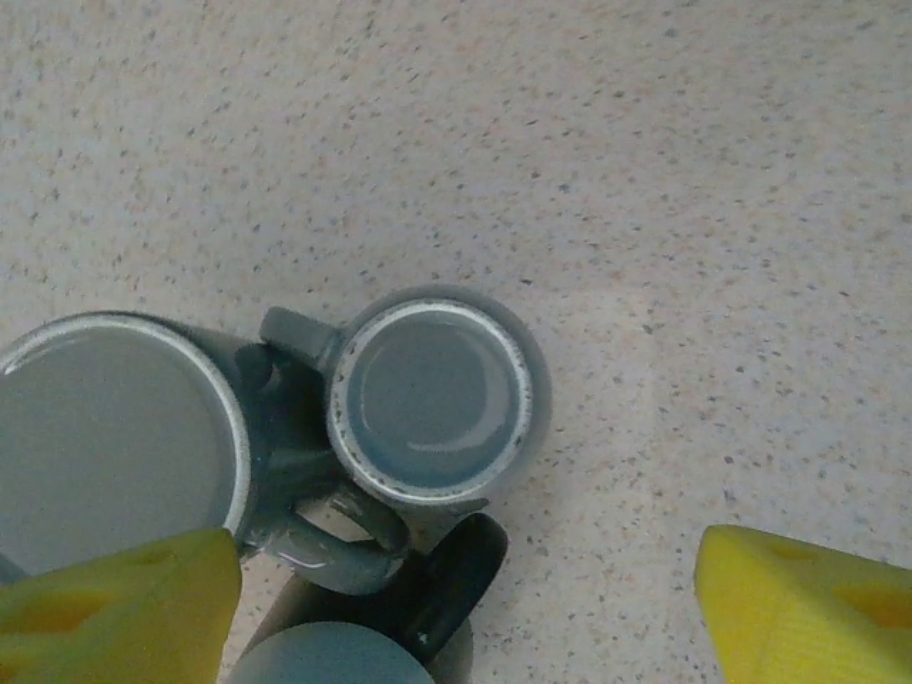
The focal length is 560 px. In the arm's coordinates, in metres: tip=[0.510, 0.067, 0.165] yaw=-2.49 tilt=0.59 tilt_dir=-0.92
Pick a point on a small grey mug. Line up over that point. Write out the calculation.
Small grey mug: pixel (431, 403)
Going straight down, the gripper lands at: (464, 509)
Offset right in the picture ≈ -0.009 m
Offset up in the picture ≈ 0.027 m
Picture right, in the arm's axes = (cos(yaw), sin(yaw)) = (cos(-2.49), sin(-2.49)) = (-0.795, -0.606)
Picture up, in the arm's axes = (-sin(yaw), cos(yaw)) = (0.606, -0.795)
Move = offset right × picture right + offset up × picture up = -0.009 × (-0.795, -0.606) + 0.027 × (0.606, -0.795) = (0.024, -0.016) m
New position = tip + move = (0.510, 0.067) + (0.024, -0.016) = (0.534, 0.051) m
Distance to move = √(0.024² + (-0.016)²) = 0.029 m
Lined up before the move (within 0.02 m)? 0.029 ≥ 0.02, so no
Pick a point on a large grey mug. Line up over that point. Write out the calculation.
Large grey mug: pixel (116, 443)
Going straight down, the gripper lands at: (464, 509)
Offset right in the picture ≈ -0.085 m
Offset up in the picture ≈ 0.017 m
Picture right, in the arm's axes = (cos(yaw), sin(yaw)) = (cos(-2.49), sin(-2.49)) = (-0.795, -0.606)
Picture up, in the arm's axes = (-sin(yaw), cos(yaw)) = (0.606, -0.795)
Move = offset right × picture right + offset up × picture up = -0.085 × (-0.795, -0.606) + 0.017 × (0.606, -0.795) = (0.078, 0.038) m
New position = tip + move = (0.510, 0.067) + (0.078, 0.038) = (0.588, 0.105) m
Distance to move = √(0.078² + 0.038²) = 0.087 m
Lined up before the move (within 0.02 m)? 0.087 ≥ 0.02, so no
